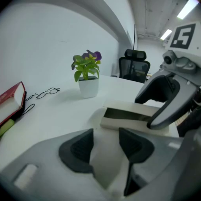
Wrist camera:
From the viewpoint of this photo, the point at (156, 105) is 0.17 metres away.
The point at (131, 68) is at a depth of 0.81 metres.
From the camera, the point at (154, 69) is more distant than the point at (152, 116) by 2.27 metres.
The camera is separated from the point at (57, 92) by 0.25 metres.
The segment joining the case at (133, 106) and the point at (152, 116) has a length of 0.04 metres.
